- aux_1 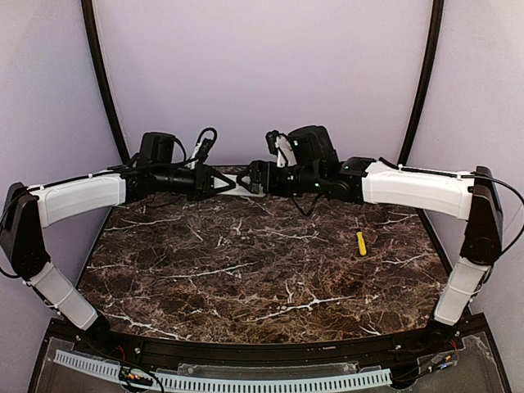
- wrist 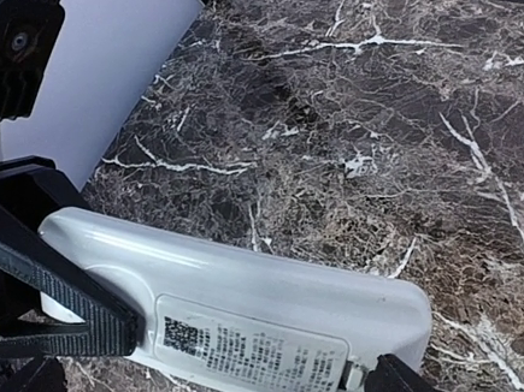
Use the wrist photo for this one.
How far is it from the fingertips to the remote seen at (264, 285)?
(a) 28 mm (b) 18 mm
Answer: (a)
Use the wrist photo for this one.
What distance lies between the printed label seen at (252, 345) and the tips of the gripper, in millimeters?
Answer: 16 mm.
